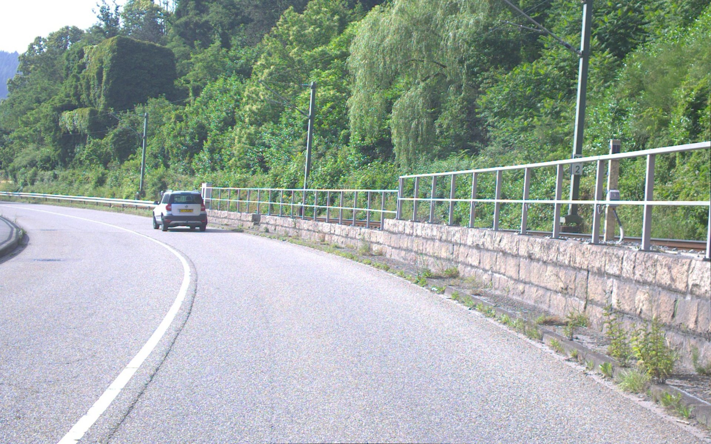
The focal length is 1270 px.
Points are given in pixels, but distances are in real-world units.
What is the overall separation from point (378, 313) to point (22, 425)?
8.69 metres

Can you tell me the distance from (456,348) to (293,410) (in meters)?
4.27

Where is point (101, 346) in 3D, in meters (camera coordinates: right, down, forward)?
(-2.55, 1.29, 12.85)

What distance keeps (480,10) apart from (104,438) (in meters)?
54.5

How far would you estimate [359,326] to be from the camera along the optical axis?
15.1m

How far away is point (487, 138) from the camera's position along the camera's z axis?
208 feet

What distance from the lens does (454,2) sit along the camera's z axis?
205 feet

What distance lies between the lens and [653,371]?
403 inches

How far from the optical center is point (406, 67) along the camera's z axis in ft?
207

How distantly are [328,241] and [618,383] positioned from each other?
27.8 meters

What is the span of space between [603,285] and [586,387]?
4.19 metres

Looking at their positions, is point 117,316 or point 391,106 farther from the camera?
point 391,106

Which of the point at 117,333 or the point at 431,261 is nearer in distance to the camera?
the point at 117,333

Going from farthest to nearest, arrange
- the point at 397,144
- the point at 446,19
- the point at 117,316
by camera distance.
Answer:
the point at 397,144
the point at 446,19
the point at 117,316

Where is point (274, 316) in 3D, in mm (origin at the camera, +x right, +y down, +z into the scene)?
(-998, 1255, 16116)

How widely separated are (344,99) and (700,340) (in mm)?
67903

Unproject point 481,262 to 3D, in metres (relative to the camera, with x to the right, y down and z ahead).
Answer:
(2.22, 0.77, 21.91)

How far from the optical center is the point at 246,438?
8107mm

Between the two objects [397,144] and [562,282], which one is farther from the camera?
[397,144]

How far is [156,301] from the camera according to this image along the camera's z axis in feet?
60.4

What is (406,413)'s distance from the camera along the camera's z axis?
898cm

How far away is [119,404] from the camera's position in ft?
30.3

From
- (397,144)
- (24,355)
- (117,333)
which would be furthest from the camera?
(397,144)
